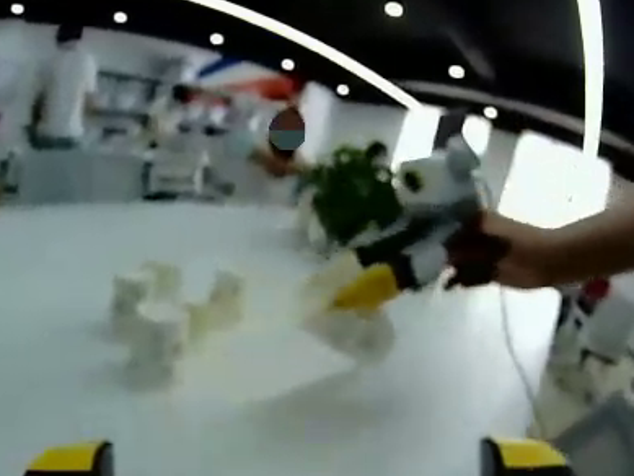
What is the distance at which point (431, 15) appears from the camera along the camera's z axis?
299.8 cm

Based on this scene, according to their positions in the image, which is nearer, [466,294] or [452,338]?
[452,338]

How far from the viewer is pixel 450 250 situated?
11.21 inches

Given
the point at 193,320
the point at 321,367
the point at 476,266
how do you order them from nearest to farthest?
the point at 476,266 → the point at 193,320 → the point at 321,367

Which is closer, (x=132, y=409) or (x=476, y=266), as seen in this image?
(x=132, y=409)

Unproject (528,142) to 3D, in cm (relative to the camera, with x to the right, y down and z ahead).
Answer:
(328.3, -160.9, 455.1)

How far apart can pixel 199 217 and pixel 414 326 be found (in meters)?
0.720

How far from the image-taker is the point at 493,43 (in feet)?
9.940

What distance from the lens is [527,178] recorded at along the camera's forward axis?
459.3 centimetres

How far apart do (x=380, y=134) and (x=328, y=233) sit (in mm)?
5681

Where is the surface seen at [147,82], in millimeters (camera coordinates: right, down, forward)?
(-2333, -2349, 4220)

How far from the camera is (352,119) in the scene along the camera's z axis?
6.467 meters

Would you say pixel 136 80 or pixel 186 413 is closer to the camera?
pixel 186 413

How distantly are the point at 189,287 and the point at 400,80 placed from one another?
5.556 metres

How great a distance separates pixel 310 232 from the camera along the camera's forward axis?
3.357 ft

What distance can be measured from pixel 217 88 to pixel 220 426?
18.374 feet

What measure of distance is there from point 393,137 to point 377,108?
69.5 cm

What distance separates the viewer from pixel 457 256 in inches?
11.40

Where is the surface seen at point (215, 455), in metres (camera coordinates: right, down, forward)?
(-0.087, 0.187, 0.250)

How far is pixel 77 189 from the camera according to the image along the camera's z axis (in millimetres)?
919

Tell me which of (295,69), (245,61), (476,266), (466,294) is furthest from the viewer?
(295,69)

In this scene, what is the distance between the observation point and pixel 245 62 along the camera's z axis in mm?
5210

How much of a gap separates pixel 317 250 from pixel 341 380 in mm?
597
